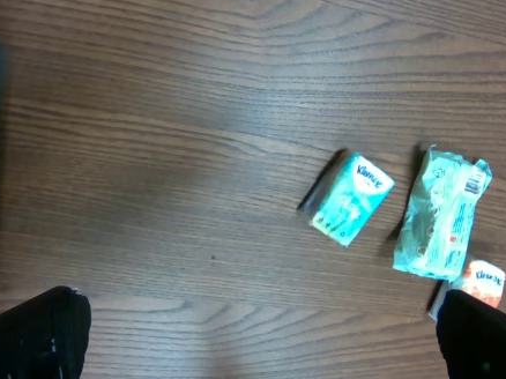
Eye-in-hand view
**Question:** How big is the teal packet at 452,181 along its longest side? (in cm) Answer in JSON.
**Answer:** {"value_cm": 11.5}

**Question:** Hey, how wide's the teal packet at 452,181? (in cm) Answer in JSON.
**Answer:** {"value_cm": 6.1}

